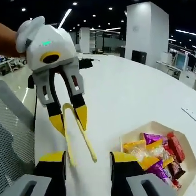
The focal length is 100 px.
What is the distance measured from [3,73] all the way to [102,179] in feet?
19.56

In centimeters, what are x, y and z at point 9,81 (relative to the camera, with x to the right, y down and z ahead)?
(-362.2, -78.5, 315.7)

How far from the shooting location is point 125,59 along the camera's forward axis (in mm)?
1419

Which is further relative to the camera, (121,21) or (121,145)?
(121,21)

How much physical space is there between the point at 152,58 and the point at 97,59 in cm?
195.3

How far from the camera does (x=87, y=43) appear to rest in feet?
17.83

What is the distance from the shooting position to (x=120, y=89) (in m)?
0.48

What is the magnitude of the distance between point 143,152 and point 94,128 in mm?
142

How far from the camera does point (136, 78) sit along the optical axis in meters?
0.65

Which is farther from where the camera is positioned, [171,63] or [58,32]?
[171,63]

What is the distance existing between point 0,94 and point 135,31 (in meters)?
3.25

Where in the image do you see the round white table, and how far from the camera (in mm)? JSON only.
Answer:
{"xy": [130, 94], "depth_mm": 449}

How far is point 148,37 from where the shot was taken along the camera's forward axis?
6.964 ft

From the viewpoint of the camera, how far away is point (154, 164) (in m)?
0.14

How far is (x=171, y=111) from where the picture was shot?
352 mm

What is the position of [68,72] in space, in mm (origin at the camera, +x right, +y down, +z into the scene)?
(-50, -45, 172)

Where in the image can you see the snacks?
[157, 155]

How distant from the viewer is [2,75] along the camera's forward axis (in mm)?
3534

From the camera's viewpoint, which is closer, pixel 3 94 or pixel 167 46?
pixel 3 94
